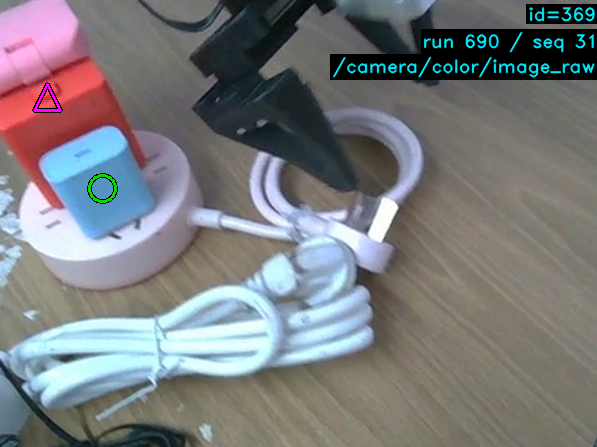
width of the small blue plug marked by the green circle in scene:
4.2 centimetres
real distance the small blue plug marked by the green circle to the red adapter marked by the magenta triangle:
5.3 centimetres
